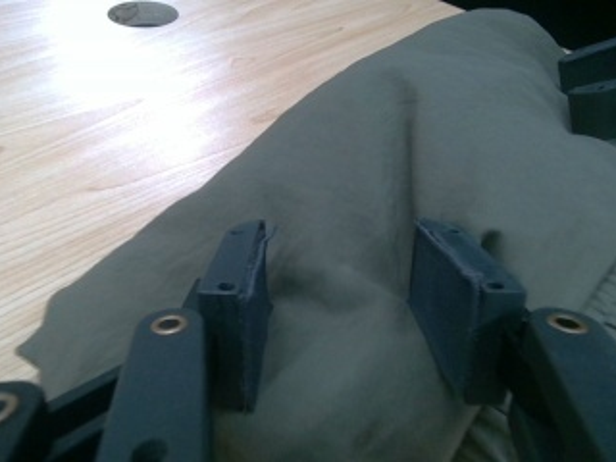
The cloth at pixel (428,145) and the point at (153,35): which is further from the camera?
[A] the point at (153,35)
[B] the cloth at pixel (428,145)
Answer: [A]
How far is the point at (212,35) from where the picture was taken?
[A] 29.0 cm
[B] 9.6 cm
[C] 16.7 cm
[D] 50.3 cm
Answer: [A]
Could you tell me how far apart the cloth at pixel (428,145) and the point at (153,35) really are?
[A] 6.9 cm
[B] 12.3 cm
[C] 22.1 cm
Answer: [C]
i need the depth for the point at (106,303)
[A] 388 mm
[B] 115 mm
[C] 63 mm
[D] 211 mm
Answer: [B]
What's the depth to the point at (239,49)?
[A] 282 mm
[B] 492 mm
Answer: [A]
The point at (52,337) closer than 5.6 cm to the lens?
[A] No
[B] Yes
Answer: [A]
